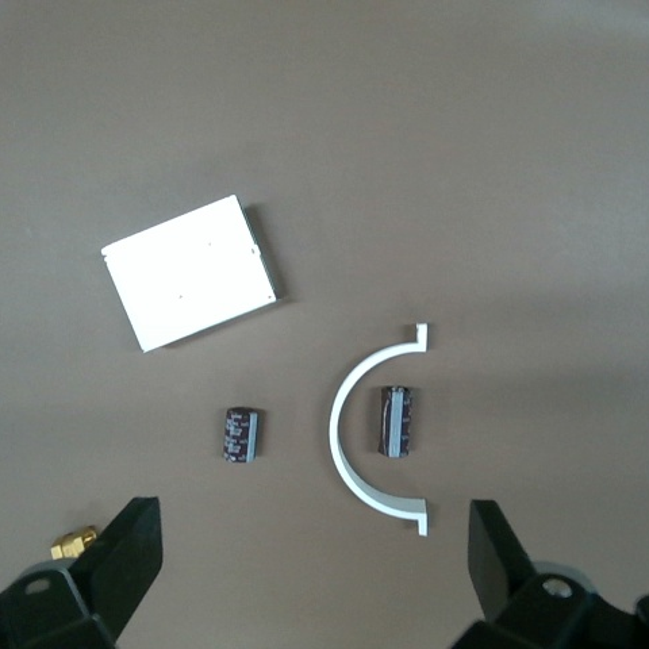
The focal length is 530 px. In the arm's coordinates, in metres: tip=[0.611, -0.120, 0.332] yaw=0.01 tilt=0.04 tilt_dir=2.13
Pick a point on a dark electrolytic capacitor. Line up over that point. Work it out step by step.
Dark electrolytic capacitor: at (395, 398)
Spot straight below the gripper: (344, 375)
Offset right in the image ≈ 0.047 m
Offset up in the image ≈ -0.017 m
Image right, in the arm's axes = (cos(yaw), sin(yaw)) = (cos(0.01), sin(0.01)) = (1.000, 0.010)
Image up, in the arm's axes = (-sin(yaw), cos(yaw)) = (-0.010, 1.000)
Move = offset right · image right + offset up · image up = 0.047 · (1.000, 0.010) + (-0.017) · (-0.010, 1.000) = (0.047, -0.017) m
Goal = tip + move = (0.611, -0.120) + (0.047, -0.017) = (0.658, -0.137) m
Length of the move = √(0.047² + (-0.017)²) = 0.050 m
Lined up before the move (within 0.02 m)? 0.050 ≥ 0.02, so no
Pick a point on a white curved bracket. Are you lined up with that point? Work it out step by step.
White curved bracket: at (392, 506)
Spot straight below the gripper: (344, 375)
Offset right in the image ≈ 0.044 m
Offset up in the image ≈ -0.123 m
Image right, in the arm's axes = (cos(yaw), sin(yaw)) = (cos(0.01), sin(0.01)) = (1.000, 0.010)
Image up, in the arm's axes = (-sin(yaw), cos(yaw)) = (-0.010, 1.000)
Move = offset right · image right + offset up · image up = 0.044 · (1.000, 0.010) + (-0.123) · (-0.010, 1.000) = (0.045, -0.123) m
Goal = tip + move = (0.611, -0.120) + (0.045, -0.123) = (0.656, -0.243) m
Length of the move = √(0.045² + (-0.123)²) = 0.131 m
Lined up (within 0.02 m)? 0.131 ≥ 0.02, so no
